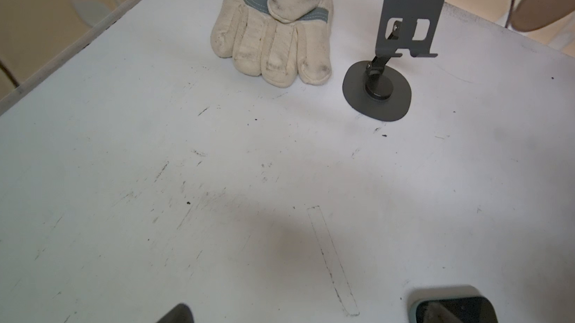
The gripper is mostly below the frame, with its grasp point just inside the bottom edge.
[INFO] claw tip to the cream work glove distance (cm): 29.6
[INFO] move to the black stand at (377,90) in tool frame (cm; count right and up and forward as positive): 7.8, 5.7, 22.4
